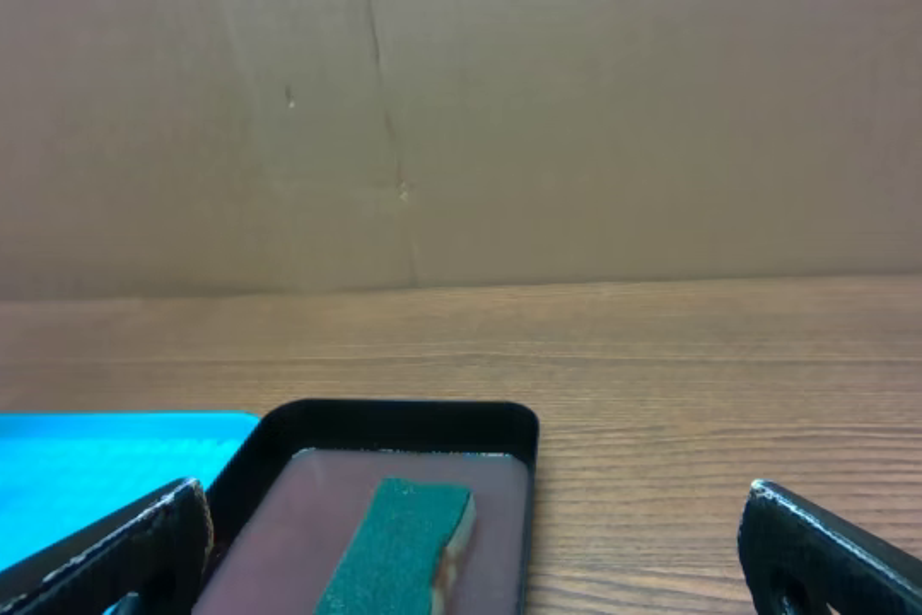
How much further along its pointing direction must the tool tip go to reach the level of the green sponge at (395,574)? 115 millimeters
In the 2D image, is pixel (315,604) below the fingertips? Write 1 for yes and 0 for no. 1
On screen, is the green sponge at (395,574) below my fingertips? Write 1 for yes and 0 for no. 1
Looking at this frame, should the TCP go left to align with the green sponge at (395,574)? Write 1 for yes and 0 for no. 1
